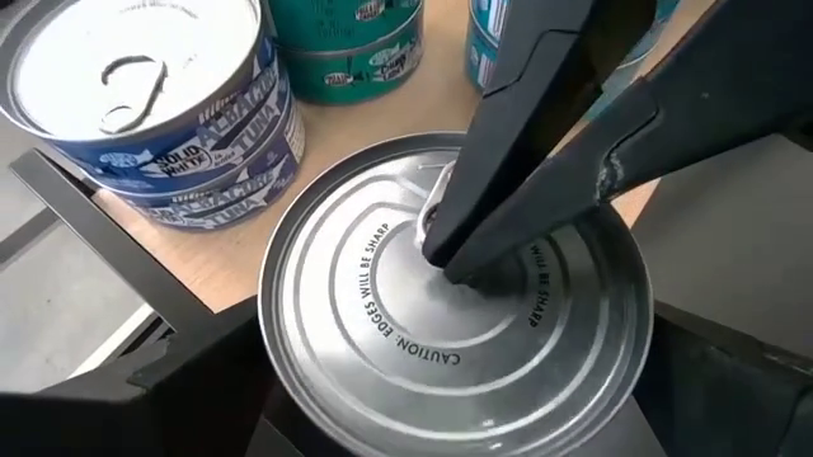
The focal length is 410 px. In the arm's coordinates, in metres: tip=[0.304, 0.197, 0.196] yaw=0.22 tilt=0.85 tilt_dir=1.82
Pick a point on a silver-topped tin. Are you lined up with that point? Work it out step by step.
Silver-topped tin: pixel (380, 331)
Going straight down, the gripper lands at: (448, 304)
Gap right in the image ≈ -0.016 m
Gap up in the image ≈ -0.012 m
Image right, in the arm's axes = (cos(yaw), sin(yaw)) = (cos(0.22), sin(0.22)) = (0.976, 0.218)
Image up, in the arm's axes = (-sin(yaw), cos(yaw)) = (-0.218, 0.976)
Move = gap right × image right + gap up × image up = -0.016 × (0.976, 0.218) + (-0.012) × (-0.218, 0.976) = (-0.013, -0.015) m
Target = tip + move = (0.304, 0.197) + (-0.013, -0.015) = (0.291, 0.182) m
Distance to move = √((-0.013)² + (-0.015)²) = 0.01985 m
Lined up (within 0.02 m)? 0.01985 < 0.02, so yes
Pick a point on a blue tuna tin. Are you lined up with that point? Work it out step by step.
Blue tuna tin: pixel (151, 114)
Going straight down, the gripper lands at: (448, 304)
Gap right in the image ≈ -0.089 m
Gap up in the image ≈ 0.057 m
Image right, in the arm's axes = (cos(yaw), sin(yaw)) = (cos(0.22), sin(0.22)) = (0.976, 0.218)
Image up, in the arm's axes = (-sin(yaw), cos(yaw)) = (-0.218, 0.976)
Move = gap right × image right + gap up × image up = -0.089 × (0.976, 0.218) + 0.057 × (-0.218, 0.976) = (-0.099, 0.036) m
Target = tip + move = (0.304, 0.197) + (-0.099, 0.036) = (0.205, 0.233) m
Distance to move = √((-0.099)² + 0.036²) = 0.105 m
Lined up (within 0.02 m)? 0.105 ≥ 0.02, so no
